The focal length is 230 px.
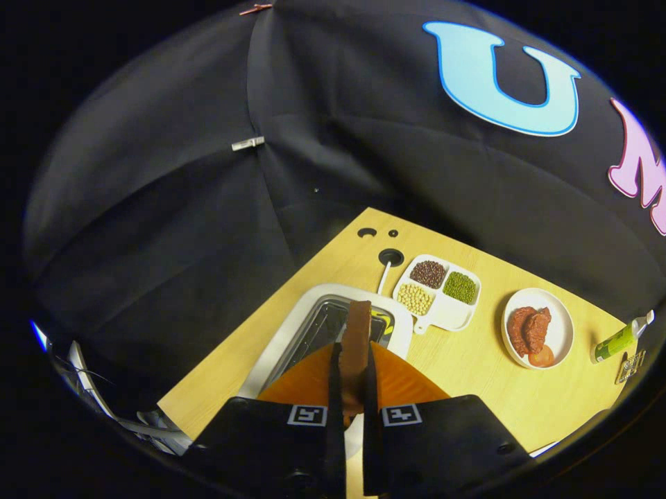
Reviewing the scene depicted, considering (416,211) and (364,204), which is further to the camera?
(364,204)

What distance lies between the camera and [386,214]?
0.63 meters

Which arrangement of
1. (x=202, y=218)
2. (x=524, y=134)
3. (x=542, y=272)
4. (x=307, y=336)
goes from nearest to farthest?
(x=307, y=336)
(x=524, y=134)
(x=542, y=272)
(x=202, y=218)

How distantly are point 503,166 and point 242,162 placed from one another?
726 millimetres

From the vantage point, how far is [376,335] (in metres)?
0.20

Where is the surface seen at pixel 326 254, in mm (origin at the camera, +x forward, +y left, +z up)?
(522, 15, -12)

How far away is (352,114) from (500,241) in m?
0.53

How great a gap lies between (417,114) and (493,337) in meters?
0.55

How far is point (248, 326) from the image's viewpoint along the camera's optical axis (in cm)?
39.2

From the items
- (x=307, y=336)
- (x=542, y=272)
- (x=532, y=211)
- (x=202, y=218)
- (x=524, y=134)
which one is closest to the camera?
(x=307, y=336)

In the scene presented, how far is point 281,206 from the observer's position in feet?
2.77

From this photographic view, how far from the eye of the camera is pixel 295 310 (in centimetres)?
22.3

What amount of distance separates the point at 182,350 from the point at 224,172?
29.20 inches

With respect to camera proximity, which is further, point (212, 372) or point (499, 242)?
point (499, 242)

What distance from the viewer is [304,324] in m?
0.21

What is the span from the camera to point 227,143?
22.61 inches

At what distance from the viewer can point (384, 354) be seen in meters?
0.12

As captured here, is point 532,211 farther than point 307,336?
Yes

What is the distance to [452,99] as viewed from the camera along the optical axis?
30.8cm

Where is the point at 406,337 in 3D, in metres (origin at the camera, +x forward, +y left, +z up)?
(0.192, -0.068, -0.095)

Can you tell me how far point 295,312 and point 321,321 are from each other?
2.9 cm

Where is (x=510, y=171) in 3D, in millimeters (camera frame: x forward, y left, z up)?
(338, -362, 195)

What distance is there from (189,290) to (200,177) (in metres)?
0.42
